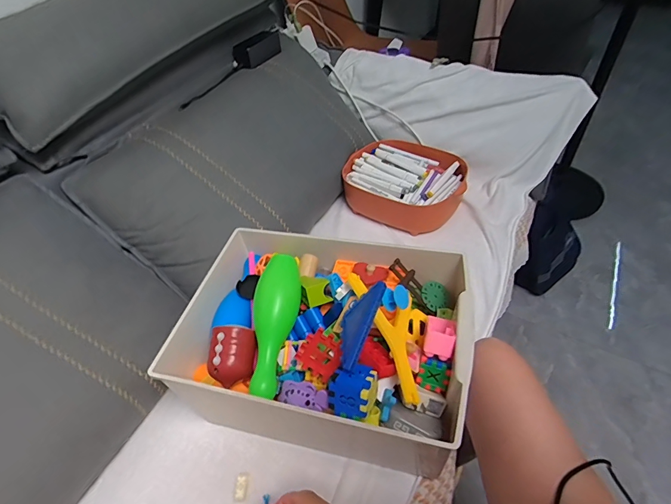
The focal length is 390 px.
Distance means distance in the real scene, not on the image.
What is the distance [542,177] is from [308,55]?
0.688m

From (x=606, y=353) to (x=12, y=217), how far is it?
4.410 feet

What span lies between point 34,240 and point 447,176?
0.795 m

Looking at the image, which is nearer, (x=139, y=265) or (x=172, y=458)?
(x=172, y=458)

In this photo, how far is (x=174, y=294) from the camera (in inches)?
29.72

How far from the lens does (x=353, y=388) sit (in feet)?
1.554

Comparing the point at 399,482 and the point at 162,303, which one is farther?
the point at 162,303

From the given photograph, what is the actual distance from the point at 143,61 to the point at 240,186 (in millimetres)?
308

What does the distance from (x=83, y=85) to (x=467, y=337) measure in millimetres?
749

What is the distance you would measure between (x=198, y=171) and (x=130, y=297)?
26.8 cm

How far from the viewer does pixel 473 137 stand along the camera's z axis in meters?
0.982

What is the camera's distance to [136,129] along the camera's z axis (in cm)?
80.8

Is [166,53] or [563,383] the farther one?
[563,383]

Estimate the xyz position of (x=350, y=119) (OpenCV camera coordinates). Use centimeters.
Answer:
(3.8, -34.2, 101.1)

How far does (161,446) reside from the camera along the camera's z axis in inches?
24.10

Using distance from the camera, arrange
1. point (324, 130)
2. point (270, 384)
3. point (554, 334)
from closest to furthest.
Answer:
point (270, 384), point (324, 130), point (554, 334)

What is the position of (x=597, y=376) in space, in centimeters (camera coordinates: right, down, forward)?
(67.1, 31.9, 100.5)

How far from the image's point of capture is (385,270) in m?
0.637

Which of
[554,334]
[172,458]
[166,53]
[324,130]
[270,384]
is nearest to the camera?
[270,384]

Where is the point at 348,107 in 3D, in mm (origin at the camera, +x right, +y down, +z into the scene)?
(36, -389, 1052)

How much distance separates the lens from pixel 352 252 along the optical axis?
0.664m

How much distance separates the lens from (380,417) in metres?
0.491

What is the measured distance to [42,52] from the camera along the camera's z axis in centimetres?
63.2
